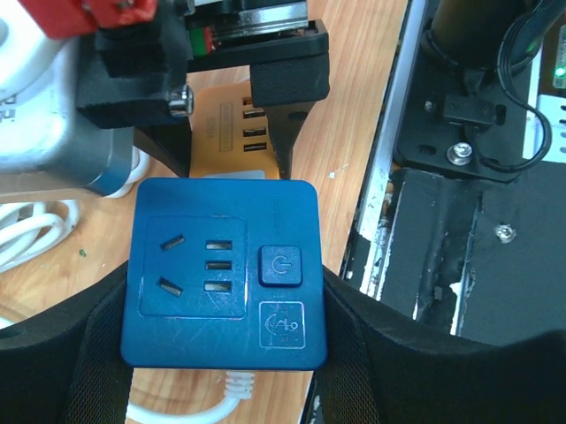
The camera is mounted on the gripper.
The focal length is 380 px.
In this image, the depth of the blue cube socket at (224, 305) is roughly 11.0 centimeters.
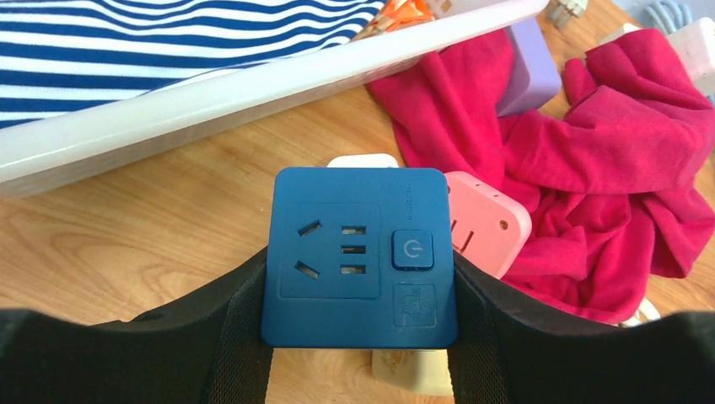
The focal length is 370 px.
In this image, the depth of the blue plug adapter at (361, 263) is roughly 11.2 centimeters.
